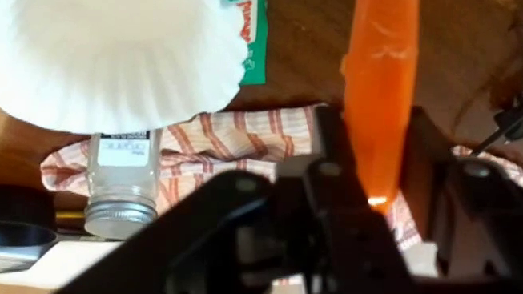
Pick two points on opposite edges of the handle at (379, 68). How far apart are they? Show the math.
Real size ≈ 1.9 cm
Edges: (343, 64), (415, 73)
Size in pixels = sqrt((415 - 343)^2 + (73 - 64)^2) = 73 px
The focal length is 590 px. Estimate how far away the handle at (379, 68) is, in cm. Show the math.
Distance from the camera = focal length * real size / size in pixels = 590 * 1.9 / 73 = 15.4 cm
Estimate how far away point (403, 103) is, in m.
0.15
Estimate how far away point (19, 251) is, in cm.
62.3
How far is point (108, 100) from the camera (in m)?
0.35
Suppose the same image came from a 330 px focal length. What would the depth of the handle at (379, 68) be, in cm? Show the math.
Distance from the camera = focal length * real size / size in pixels = 330 * 1.9 / 73 = 8.6 cm
